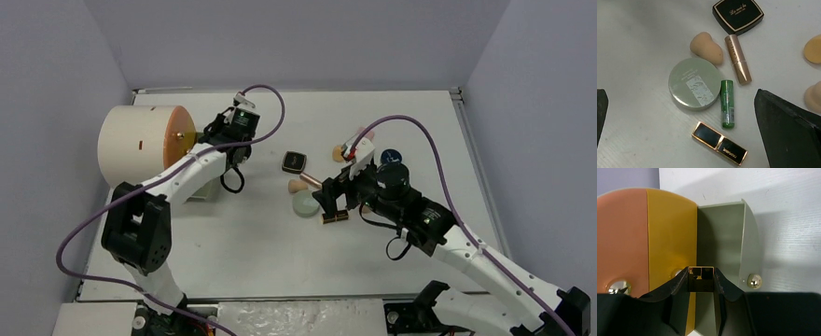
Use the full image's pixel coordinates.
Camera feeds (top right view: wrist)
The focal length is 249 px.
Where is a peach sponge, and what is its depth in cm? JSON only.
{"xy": [706, 49], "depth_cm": 37.0}
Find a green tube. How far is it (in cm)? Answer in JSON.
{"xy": [727, 103], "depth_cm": 35.0}
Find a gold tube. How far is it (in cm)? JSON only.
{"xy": [738, 59], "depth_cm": 37.4}
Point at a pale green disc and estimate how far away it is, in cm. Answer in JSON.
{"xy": [695, 83], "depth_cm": 35.4}
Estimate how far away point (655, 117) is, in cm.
36.7
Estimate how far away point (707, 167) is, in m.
0.335
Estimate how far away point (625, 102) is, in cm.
37.9
